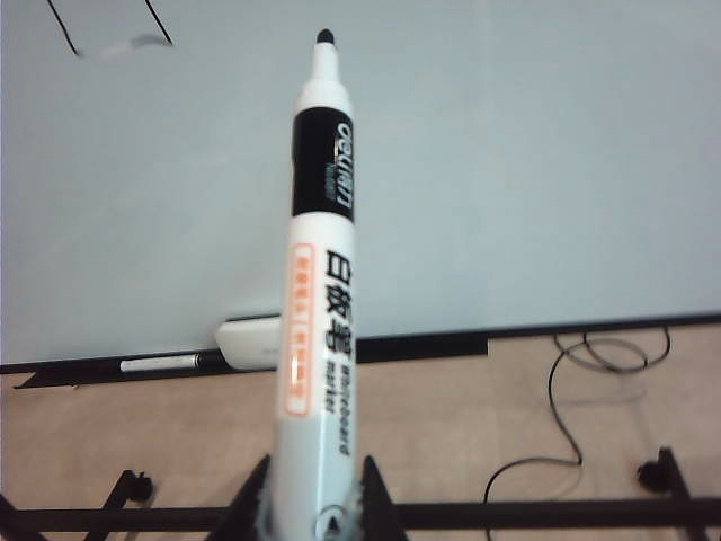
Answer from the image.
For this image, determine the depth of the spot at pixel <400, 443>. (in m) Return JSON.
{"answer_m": 1.289}
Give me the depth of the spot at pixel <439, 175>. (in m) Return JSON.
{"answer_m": 0.459}
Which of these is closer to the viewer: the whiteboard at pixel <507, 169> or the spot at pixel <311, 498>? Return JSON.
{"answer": "spot at pixel <311, 498>"}
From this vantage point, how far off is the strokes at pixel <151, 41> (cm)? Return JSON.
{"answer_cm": 42.9}
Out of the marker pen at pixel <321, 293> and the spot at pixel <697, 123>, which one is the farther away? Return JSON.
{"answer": "spot at pixel <697, 123>"}
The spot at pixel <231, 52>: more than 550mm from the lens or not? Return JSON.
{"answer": false}
